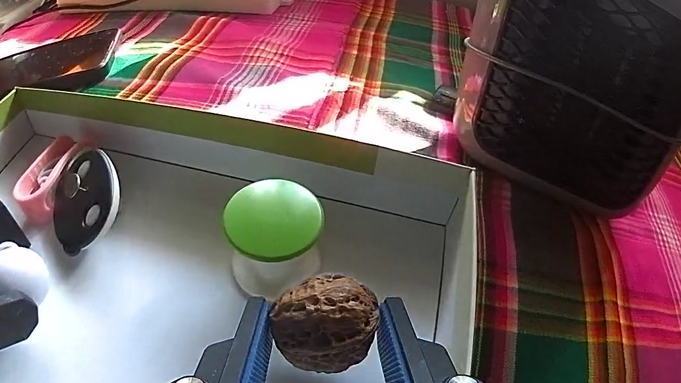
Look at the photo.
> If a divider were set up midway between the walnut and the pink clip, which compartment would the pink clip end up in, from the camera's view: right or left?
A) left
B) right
A) left
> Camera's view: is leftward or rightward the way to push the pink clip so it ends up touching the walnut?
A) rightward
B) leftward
A) rightward
